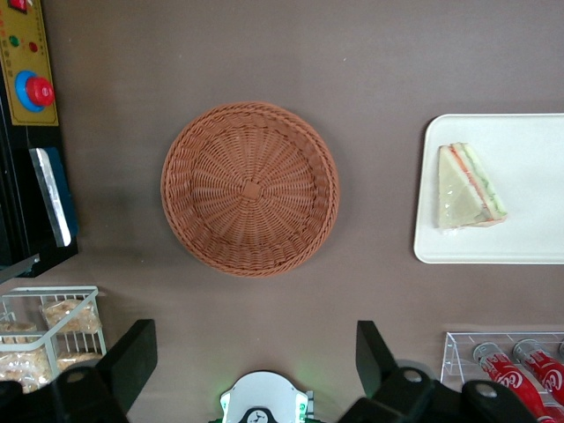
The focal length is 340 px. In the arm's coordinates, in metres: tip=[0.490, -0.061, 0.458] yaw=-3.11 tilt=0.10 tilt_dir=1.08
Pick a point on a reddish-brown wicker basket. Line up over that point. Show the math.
Reddish-brown wicker basket: pixel (251, 189)
Going straight down, the gripper lands at: (288, 181)
Offset right in the image ≈ -0.065 m
Offset up in the image ≈ -0.013 m
Image right, in the arm's axes = (cos(yaw), sin(yaw)) = (cos(-3.11), sin(-3.11)) = (-1.000, -0.032)
Image up, in the arm's axes = (-sin(yaw), cos(yaw)) = (0.032, -1.000)
Move = offset right * image right + offset up * image up = -0.065 * (-1.000, -0.032) + (-0.013) * (0.032, -1.000) = (0.065, 0.015) m
New position = tip + move = (0.490, -0.061) + (0.065, 0.015) = (0.555, -0.046) m
Length of the move = sqrt(0.065^2 + 0.015^2) = 0.067 m
Lined up before moving (within 0.02 m)? 0.067 >= 0.02, so no
